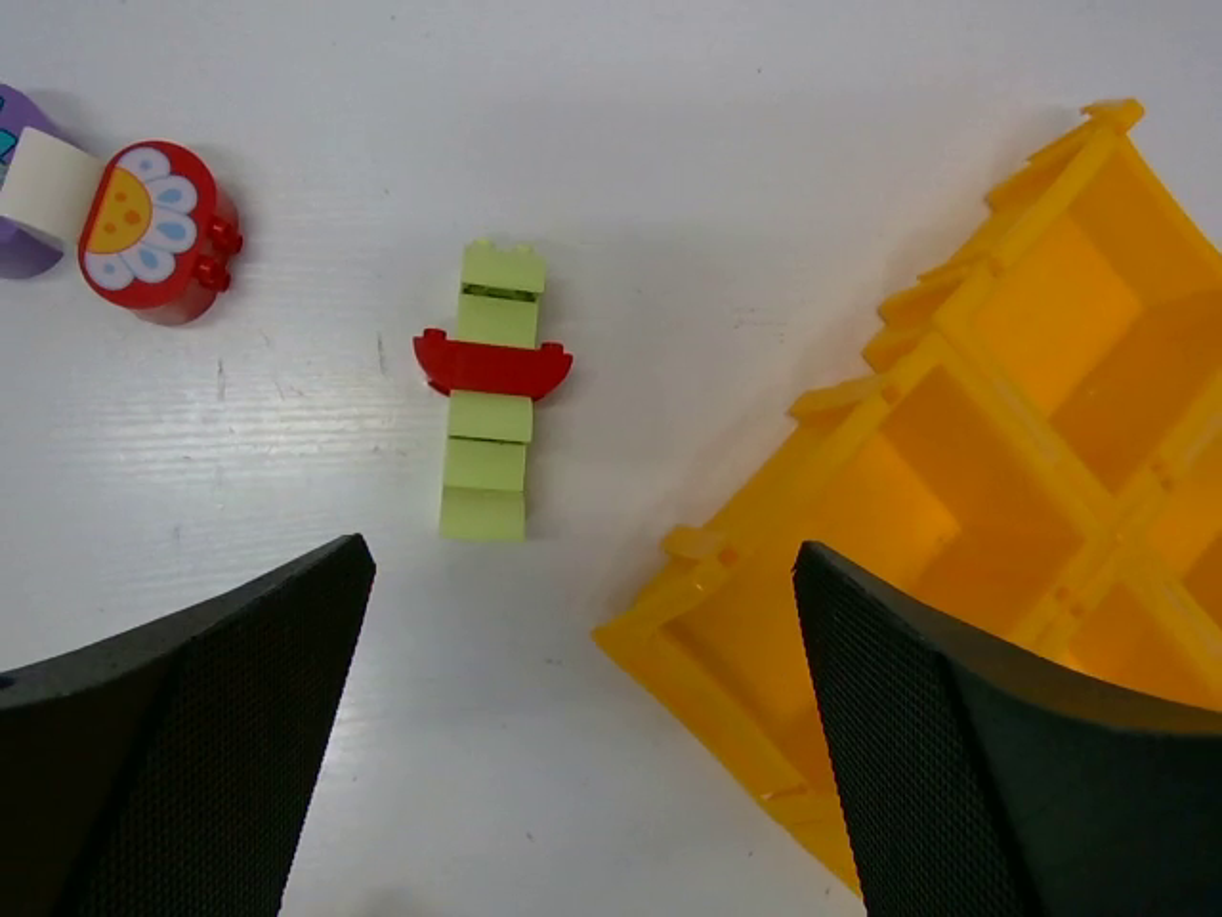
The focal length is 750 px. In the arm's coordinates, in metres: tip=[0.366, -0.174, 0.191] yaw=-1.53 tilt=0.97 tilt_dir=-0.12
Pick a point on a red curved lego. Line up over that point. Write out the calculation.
Red curved lego: pixel (455, 363)
Spot straight below the gripper: (514, 533)
Error right in the picture ~ -0.023 m
Error up in the picture ~ 0.066 m
Picture right, in the arm's axes = (cos(yaw), sin(yaw)) = (cos(-1.53), sin(-1.53)) = (0.041, -0.999)
Picture up, in the arm's axes = (-sin(yaw), cos(yaw)) = (0.999, 0.041)
Move = error right * picture right + error up * picture up = -0.023 * (0.041, -0.999) + 0.066 * (0.999, 0.041) = (0.065, 0.026) m
Target = tip + move = (0.366, -0.174) + (0.065, 0.026) = (0.431, -0.148) m
Length of the move = sqrt(0.065**2 + 0.026**2) = 0.070 m
Lined up already (within 0.02 m)? 0.070 >= 0.02, so no
